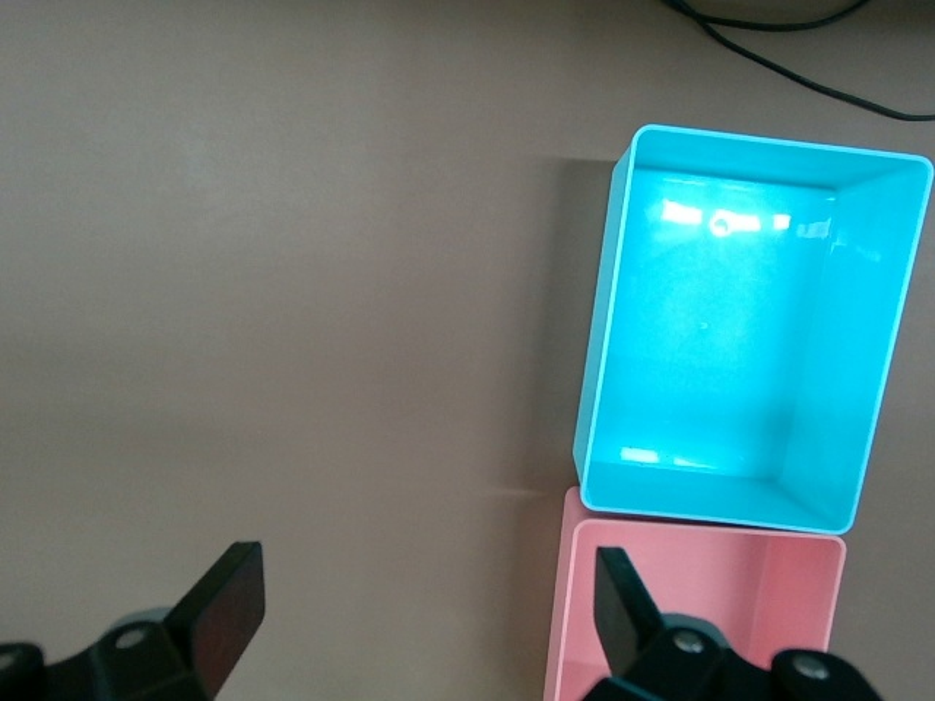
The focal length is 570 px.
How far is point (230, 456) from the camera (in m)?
0.589
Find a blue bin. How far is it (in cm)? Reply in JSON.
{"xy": [757, 254], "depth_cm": 56.0}
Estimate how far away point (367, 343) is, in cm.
57.1
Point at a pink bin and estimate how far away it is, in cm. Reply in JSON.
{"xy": [764, 584], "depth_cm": 60.3}
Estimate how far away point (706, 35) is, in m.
0.528
